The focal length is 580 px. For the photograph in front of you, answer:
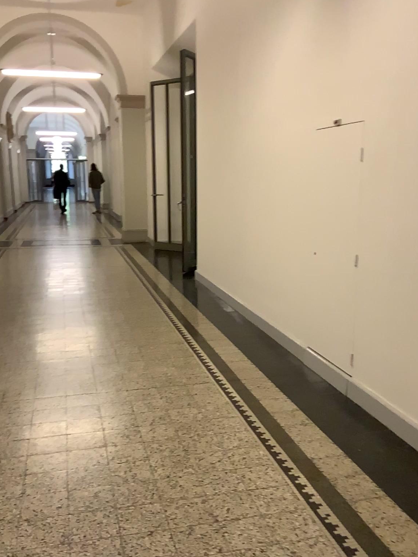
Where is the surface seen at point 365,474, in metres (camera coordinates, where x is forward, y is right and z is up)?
(2.77, 0.75, -0.95)

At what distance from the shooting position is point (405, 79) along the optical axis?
3.03m

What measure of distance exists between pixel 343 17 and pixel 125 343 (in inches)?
116

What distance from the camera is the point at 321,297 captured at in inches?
165

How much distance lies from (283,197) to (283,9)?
1477 millimetres

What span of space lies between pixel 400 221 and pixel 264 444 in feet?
4.64

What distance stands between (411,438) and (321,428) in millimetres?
490

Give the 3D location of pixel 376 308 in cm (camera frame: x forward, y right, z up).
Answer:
(344, 100, -18)

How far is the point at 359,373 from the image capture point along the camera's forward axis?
12.1ft

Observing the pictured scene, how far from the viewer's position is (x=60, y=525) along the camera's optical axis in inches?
93.6

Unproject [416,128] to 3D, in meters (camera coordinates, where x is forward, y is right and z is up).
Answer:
(2.96, 1.06, 0.76)

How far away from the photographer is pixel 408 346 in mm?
3113

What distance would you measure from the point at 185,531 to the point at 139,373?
193 centimetres

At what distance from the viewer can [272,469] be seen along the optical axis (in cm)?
284

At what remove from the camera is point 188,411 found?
3538 millimetres

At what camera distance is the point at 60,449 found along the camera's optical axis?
303 centimetres

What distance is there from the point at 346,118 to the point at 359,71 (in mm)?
292

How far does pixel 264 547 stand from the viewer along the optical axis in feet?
7.33
